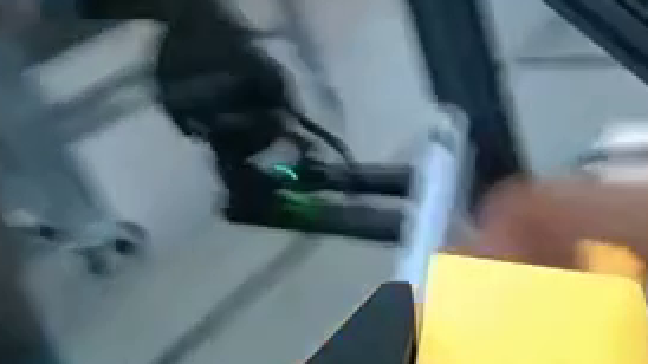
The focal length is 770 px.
From where this photo was taken, how far away is the yellow block @ 542,334, in inches? Answer in JSON.
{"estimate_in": 3.5}

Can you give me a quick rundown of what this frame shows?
It's a motion-blurred indoor view with a bright yellow piece and a black pointed piece at the bottom edge, probably parts of the gripper. Behind them are a pale, translucent stick-like object, a skin-toned blur on the right, and a dark object with a green glow. The floor looks light with darker lines, and there's what looks like a caster base on the left.

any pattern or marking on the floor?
Dark straight lines, like tile seams

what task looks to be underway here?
Unclear, maybe handling the pale stick-like object

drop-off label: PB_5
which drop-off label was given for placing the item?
The drop-off label is PB_5.

